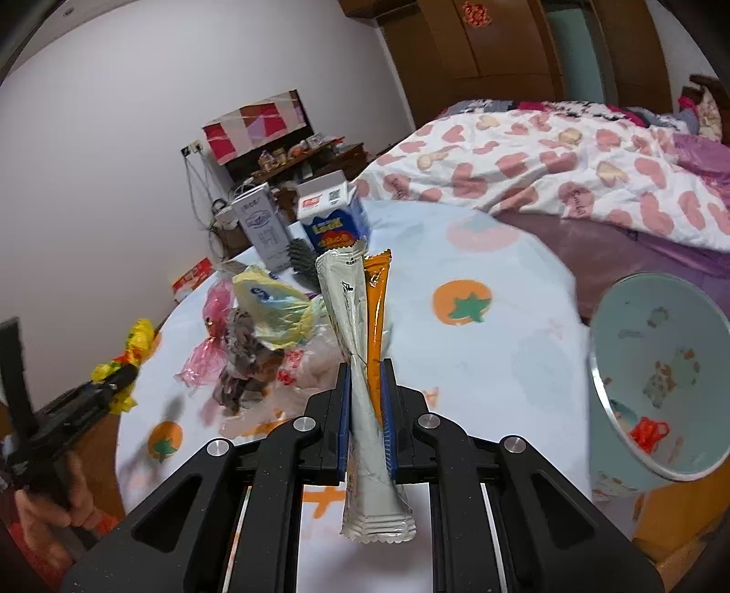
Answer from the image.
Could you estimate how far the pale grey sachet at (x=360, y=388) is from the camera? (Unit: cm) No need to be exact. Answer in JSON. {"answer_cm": 10}
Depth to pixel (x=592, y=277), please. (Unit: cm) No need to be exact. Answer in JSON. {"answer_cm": 55}
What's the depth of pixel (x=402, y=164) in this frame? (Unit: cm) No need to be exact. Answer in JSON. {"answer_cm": 86}
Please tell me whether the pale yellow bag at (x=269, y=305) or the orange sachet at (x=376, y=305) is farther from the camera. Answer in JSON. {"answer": "pale yellow bag"}
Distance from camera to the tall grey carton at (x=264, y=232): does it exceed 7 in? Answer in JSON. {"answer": true}
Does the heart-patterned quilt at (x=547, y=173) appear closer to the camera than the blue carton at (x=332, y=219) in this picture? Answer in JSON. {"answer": false}
